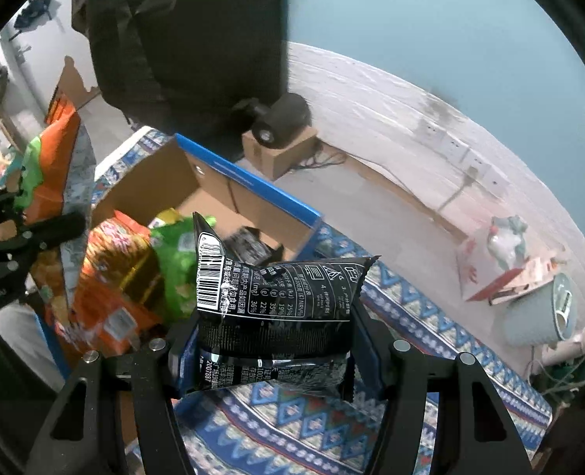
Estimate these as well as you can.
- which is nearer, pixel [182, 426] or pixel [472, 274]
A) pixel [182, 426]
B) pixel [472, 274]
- A)
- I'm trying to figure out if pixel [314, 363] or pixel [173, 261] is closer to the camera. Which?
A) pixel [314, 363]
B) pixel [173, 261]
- A)
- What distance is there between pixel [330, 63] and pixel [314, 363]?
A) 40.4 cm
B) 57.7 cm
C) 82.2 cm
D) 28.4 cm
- C)
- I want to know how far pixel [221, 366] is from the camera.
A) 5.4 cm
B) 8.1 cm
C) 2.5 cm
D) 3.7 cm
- B)
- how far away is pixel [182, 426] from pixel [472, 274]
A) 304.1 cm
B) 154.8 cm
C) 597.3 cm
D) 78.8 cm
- D)
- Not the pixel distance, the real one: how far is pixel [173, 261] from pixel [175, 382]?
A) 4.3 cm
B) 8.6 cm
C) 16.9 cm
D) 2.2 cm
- C)
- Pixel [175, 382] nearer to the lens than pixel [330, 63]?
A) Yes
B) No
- A)
